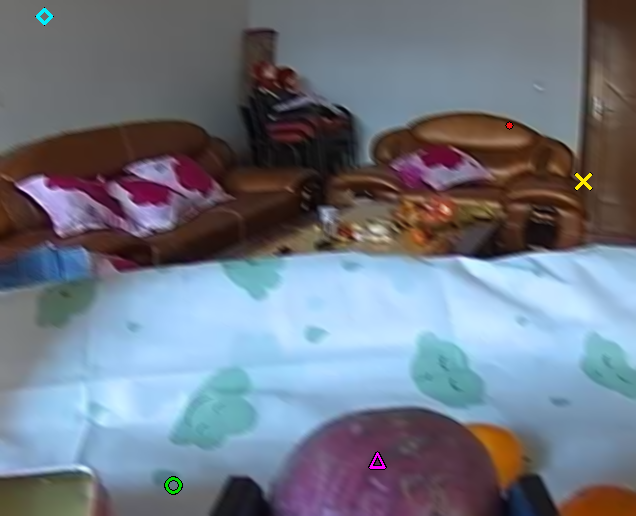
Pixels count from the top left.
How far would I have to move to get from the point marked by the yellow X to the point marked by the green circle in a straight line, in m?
4.24m.
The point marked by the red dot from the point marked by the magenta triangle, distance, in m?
3.96m.
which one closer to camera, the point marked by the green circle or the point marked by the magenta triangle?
The point marked by the magenta triangle.
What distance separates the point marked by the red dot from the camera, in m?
3.74m.
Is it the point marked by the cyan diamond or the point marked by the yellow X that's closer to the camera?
The point marked by the cyan diamond.
